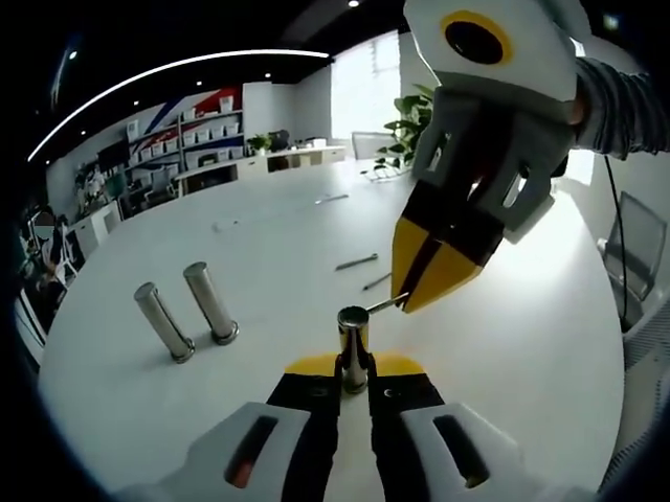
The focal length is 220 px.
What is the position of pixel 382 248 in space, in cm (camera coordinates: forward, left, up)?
(27.8, -4.1, 1.0)

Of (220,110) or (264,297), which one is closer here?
(264,297)

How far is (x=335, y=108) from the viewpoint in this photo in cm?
362.2

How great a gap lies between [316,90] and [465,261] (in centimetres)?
527.0

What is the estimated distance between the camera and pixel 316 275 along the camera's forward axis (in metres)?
0.230

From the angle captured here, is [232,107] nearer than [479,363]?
No

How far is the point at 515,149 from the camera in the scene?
7.3 cm

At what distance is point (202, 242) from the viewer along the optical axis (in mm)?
310

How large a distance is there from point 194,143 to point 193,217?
15.068ft

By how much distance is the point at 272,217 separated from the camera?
0.390m

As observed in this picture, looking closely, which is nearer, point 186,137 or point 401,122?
point 401,122

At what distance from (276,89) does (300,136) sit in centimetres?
144.2

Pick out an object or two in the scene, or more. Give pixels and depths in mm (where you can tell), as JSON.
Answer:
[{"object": "thin cotter pin", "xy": [386, 305]}, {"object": "upright metal pin", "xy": [355, 346], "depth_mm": 97}]

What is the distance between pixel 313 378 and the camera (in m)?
0.079

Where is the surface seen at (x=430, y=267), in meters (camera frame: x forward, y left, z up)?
(0.104, -0.040, -0.005)

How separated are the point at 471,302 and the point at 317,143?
3.845m

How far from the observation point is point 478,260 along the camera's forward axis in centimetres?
8.8

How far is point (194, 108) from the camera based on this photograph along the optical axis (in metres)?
3.056
